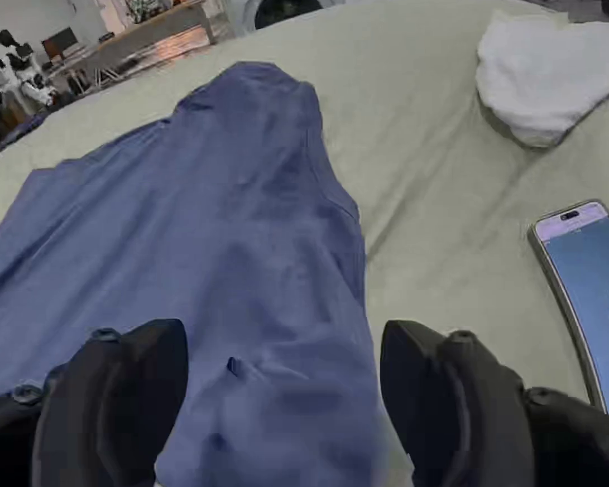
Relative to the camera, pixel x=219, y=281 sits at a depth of 23.4cm.
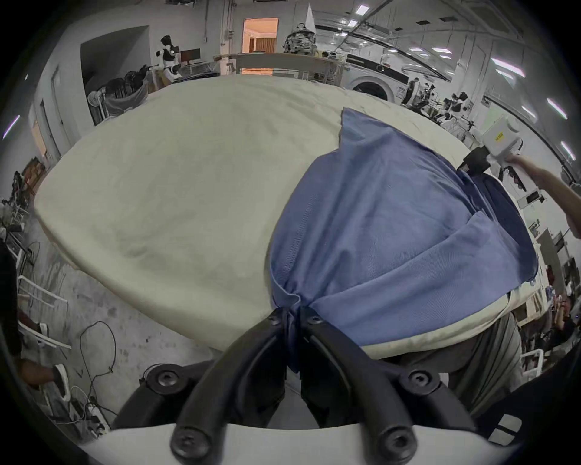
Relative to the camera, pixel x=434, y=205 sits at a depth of 21.2cm.
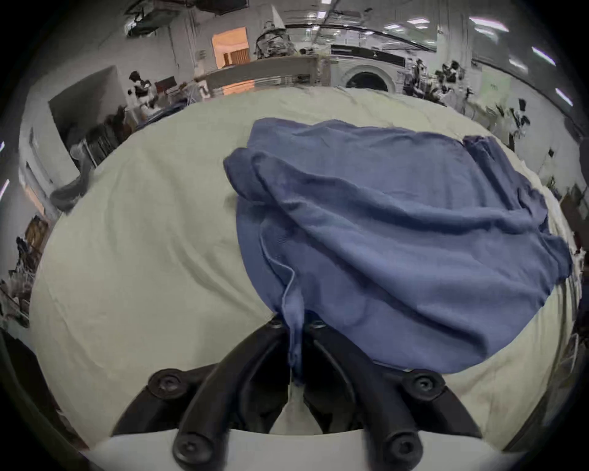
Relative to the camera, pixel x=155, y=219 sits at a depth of 14.3cm.
